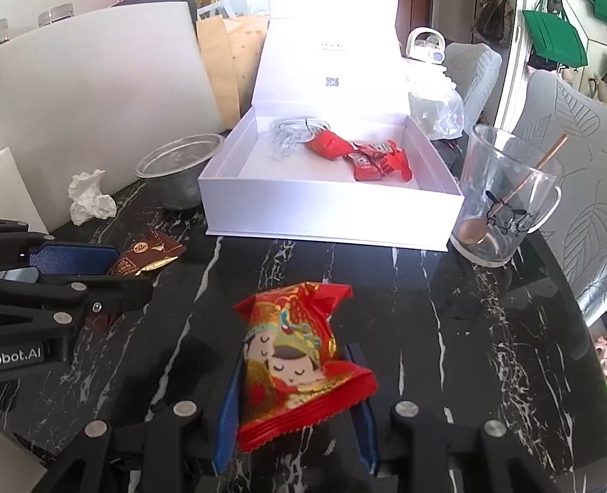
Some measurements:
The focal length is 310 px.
So how far is the red snack packet at pixel (295, 357) from the point at (195, 230)?
A. 6.3 cm
B. 21.8 cm
C. 11.7 cm
-> B
Next: the open white box at pixel (324, 210) or the point at (53, 298), which is closer to the camera?
A. the open white box at pixel (324, 210)
B. the point at (53, 298)
-> B
what depth is the red snack packet at pixel (295, 357) at
A. 6.3 cm
B. 14.2 cm
C. 9.5 cm
-> C
Range to the point at (312, 386)?
A. 22.7 cm
B. 8.5 cm
C. 5.2 cm
D. 13.9 cm
-> B
Calculate the distance from the open white box at pixel (324, 210) to the point at (196, 110).
A. 15.0 cm
B. 30.1 cm
-> B
How far is the point at (471, 186) from the point at (418, 81)?
A. 28.2 cm
B. 8.4 cm
C. 15.4 cm
D. 51.8 cm
-> A
Please report the distance between the lens and the point at (418, 81).
A. 21.7 cm
B. 140.1 cm
C. 75.2 cm
D. 40.4 cm
-> D
